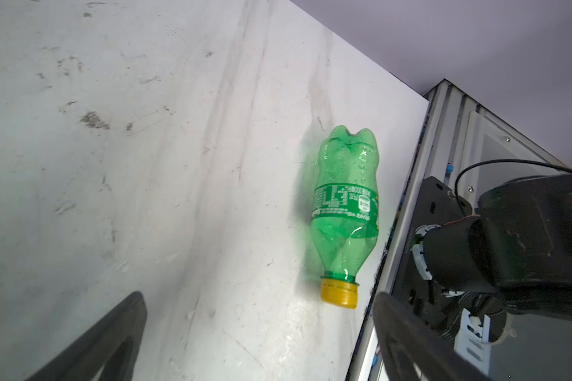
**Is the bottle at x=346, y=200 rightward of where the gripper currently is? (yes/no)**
Yes

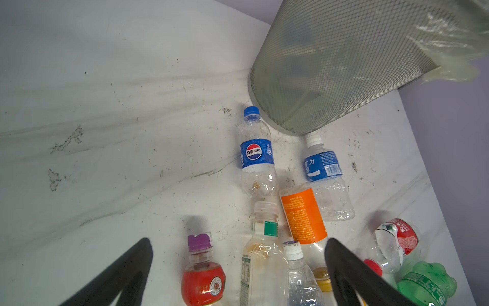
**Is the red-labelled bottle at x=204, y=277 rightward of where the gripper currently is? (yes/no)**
No

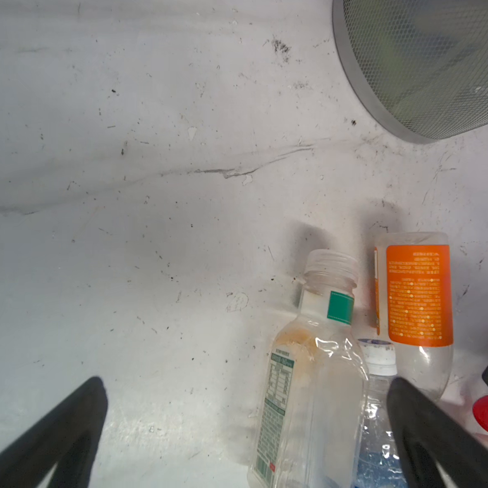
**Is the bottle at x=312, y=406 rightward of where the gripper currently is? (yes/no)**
Yes

